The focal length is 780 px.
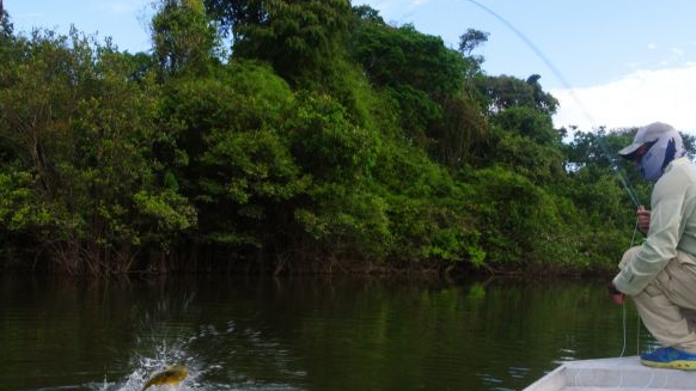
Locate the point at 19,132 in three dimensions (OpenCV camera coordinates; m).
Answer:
(-9.46, -1.82, 22.75)

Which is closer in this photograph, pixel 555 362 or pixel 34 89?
pixel 555 362

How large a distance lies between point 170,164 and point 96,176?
391 centimetres

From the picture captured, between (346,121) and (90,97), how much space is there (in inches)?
339

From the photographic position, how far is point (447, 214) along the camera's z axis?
33.4 meters

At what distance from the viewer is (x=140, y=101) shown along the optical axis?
22825mm

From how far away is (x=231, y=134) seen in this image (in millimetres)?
25426

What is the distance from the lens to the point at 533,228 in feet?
114

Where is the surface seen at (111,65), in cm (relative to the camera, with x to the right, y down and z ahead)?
(-681, -376, 2272)

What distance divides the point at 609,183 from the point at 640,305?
4050 cm

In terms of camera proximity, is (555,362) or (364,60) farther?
(364,60)

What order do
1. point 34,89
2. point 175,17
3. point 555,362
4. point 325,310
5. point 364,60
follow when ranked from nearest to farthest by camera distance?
point 555,362, point 325,310, point 34,89, point 175,17, point 364,60

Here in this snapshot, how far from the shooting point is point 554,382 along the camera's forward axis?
4.95m

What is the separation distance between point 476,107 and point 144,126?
2325 centimetres

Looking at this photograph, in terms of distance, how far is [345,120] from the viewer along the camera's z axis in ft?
91.0

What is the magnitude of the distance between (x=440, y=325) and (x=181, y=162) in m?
13.7

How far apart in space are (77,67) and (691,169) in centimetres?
2060

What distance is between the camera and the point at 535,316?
1566 cm

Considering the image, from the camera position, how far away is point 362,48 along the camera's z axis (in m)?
38.0

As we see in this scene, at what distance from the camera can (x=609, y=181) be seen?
44410 millimetres

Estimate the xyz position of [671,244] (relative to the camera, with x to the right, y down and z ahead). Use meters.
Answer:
(2.10, 0.32, 4.99)

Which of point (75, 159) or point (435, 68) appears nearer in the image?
point (75, 159)

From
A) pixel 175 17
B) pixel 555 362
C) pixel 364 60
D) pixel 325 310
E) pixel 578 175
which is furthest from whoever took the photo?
pixel 578 175
